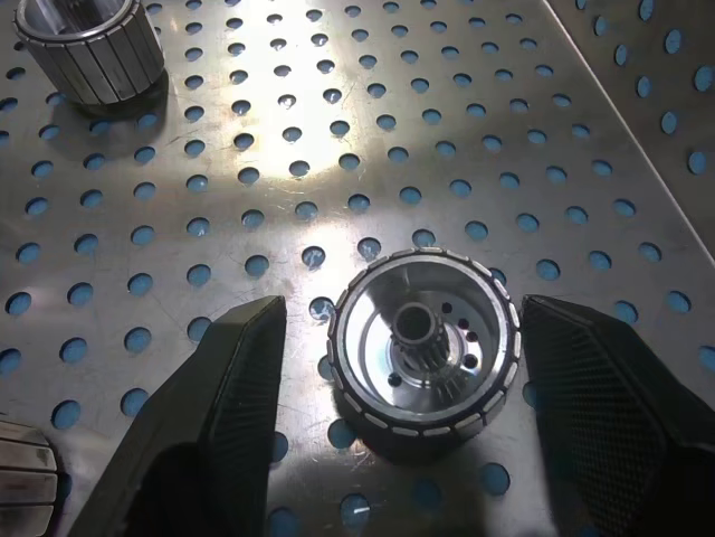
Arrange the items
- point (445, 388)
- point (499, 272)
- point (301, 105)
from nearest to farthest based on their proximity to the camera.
point (445, 388), point (499, 272), point (301, 105)

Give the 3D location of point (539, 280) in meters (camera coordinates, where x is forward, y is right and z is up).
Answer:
(0.117, 0.051, -0.002)

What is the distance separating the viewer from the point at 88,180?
0.447 ft

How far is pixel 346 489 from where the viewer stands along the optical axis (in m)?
0.10

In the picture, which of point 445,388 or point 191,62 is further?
point 191,62

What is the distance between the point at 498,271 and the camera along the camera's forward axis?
4.69 inches

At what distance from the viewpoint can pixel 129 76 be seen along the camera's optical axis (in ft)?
0.46

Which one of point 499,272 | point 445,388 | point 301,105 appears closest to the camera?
point 445,388

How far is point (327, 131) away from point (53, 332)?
0.324ft

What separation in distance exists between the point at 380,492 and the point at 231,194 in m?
0.09

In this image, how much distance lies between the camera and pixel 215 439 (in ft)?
0.20

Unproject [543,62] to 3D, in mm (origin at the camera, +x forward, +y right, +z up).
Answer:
(158, 70, 79)

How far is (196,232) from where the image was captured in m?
0.13

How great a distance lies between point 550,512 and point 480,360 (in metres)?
0.04

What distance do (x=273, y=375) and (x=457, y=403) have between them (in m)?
0.04

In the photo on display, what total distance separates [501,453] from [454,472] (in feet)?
0.04

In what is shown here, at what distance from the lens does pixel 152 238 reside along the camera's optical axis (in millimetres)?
126

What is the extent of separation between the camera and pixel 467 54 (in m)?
0.16

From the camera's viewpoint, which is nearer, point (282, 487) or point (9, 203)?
point (282, 487)

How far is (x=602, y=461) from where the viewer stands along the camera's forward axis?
7.2 centimetres

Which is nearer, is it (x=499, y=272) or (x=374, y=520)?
(x=374, y=520)

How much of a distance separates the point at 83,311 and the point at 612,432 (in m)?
0.12

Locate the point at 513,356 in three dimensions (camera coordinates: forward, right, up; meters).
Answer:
(0.086, 0.032, -0.016)
